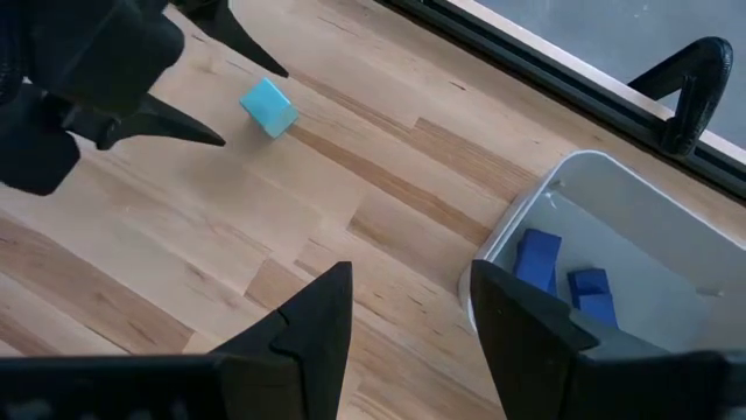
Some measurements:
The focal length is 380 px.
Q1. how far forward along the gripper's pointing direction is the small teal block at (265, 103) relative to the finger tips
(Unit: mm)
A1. The small teal block at (265, 103) is 211 millimeters ahead.

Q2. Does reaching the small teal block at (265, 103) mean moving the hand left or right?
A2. The small teal block at (265, 103)? left.

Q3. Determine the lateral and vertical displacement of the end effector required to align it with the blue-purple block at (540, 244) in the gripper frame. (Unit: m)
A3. To line the gripper up with the blue-purple block at (540, 244) in its own frame, it should move 0.109 meters right and 0.068 meters down.

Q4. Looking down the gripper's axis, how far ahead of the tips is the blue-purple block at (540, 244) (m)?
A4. 0.162 meters in the pointing direction.

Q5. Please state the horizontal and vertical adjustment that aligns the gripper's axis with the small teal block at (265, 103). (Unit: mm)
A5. To line the gripper up with the small teal block at (265, 103) in its own frame, it should move 102 millimeters left and 31 millimeters up.

